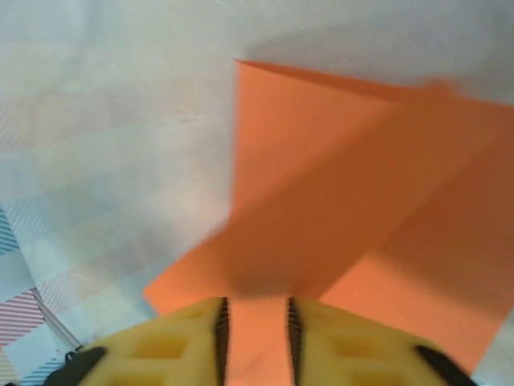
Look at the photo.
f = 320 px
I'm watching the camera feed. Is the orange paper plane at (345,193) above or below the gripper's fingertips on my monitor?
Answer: above
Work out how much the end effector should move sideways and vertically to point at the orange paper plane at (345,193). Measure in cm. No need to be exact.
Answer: 3 cm to the right, 3 cm up
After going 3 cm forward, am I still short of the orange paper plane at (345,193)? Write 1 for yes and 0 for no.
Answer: 0
